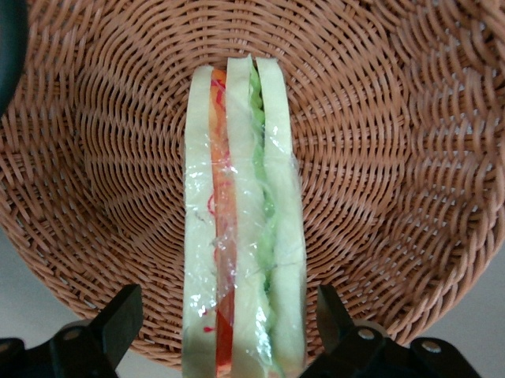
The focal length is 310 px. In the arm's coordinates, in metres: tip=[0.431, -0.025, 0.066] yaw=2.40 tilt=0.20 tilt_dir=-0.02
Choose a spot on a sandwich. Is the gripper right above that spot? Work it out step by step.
Sandwich: pixel (241, 228)
Spot straight below the gripper: (248, 245)
Error right in the picture: about 0.012 m (measured parallel to the ground, though from here the point appears left of the landing spot)
Error up in the picture: about 0.049 m
Picture right, in the arm's axes = (cos(yaw), sin(yaw)) = (cos(2.40), sin(2.40)) = (-0.737, 0.675)
Picture up, in the arm's axes = (-sin(yaw), cos(yaw)) = (-0.675, -0.737)
Move = error right * picture right + error up * picture up = 0.012 * (-0.737, 0.675) + 0.049 * (-0.675, -0.737) = (-0.042, -0.028) m
New position = tip + move = (0.431, -0.025) + (-0.042, -0.028) = (0.389, -0.053) m
Distance to move = sqrt((-0.042)^2 + (-0.028)^2) = 0.050 m
Lined up (within 0.02 m)? 0.050 >= 0.02, so no
